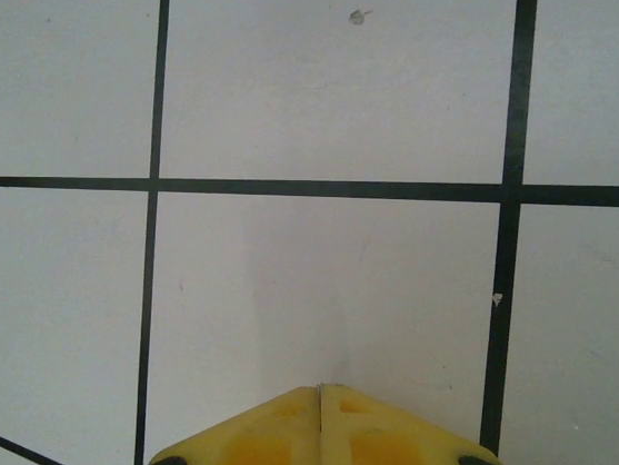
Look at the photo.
Prompt: Judging from the image, how far is point (170,258) from point (71,312)? Report lengths in m.
Response: 0.049

Prompt: I want to know how far point (126,286) is from the camera. Report lengths in m.
Response: 0.138

Prompt: Need depth of point (71,312) from the camera. Report lengths in m.
Response: 0.149

Prompt: Could you estimate how far point (170,6) is from the camera? Report lengths in m.
Response: 0.133

